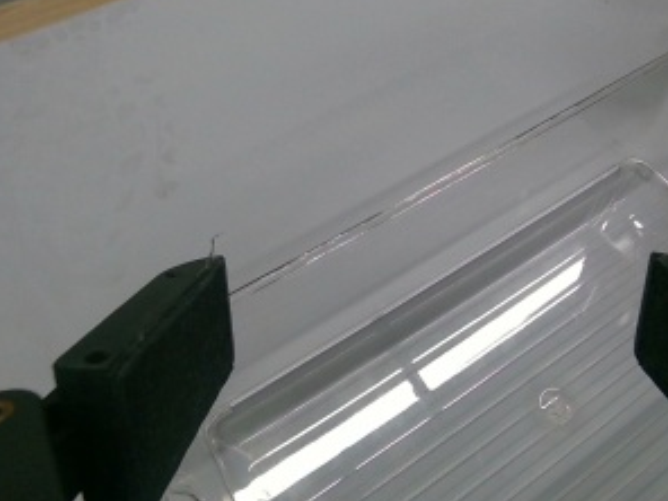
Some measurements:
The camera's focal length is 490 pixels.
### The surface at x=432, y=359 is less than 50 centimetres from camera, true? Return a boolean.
True

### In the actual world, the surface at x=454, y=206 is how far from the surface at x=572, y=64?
They're about 13.4 centimetres apart.

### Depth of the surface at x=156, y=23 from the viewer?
That's 35.1 centimetres.

